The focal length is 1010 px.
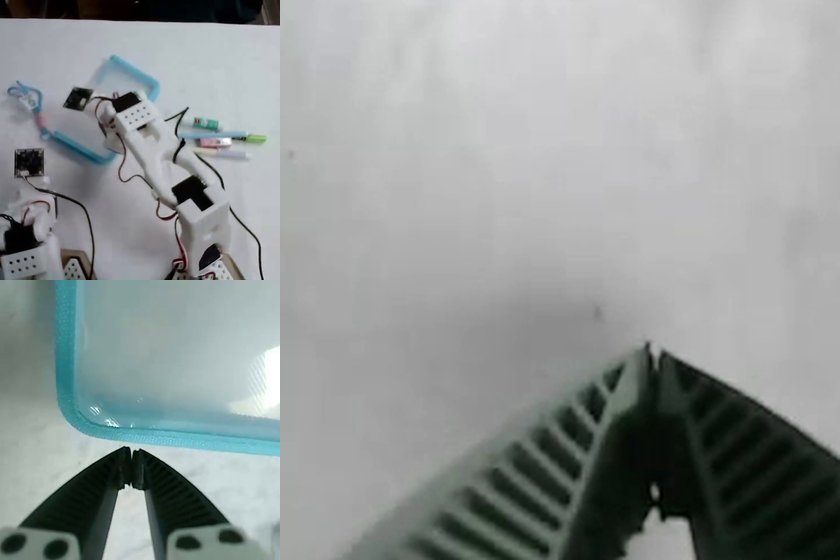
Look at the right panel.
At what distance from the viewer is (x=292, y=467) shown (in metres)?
0.18

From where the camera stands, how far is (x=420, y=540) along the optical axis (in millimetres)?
97

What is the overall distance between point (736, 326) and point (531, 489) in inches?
2.82

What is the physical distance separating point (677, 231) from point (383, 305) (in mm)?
51

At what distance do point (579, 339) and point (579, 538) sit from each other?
0.07 m

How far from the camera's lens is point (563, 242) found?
0.17 meters

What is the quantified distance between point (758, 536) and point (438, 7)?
11.7 centimetres

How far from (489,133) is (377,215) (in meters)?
0.02

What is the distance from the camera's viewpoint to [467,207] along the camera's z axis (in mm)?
177

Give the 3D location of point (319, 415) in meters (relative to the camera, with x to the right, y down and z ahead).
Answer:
(-0.040, 0.022, 0.181)

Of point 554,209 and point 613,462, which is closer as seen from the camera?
point 613,462

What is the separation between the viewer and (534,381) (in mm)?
173

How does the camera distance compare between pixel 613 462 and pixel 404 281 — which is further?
pixel 404 281

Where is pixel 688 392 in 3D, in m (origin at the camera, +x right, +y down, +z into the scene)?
(0.015, 0.013, 0.119)

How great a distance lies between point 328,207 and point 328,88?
21 mm

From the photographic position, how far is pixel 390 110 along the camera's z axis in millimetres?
180

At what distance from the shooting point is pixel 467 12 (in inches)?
7.01

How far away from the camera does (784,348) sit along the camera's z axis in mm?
165

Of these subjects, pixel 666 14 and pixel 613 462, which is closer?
pixel 613 462

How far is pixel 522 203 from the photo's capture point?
17.5 centimetres

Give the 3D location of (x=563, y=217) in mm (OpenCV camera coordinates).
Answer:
(1, -10, 173)
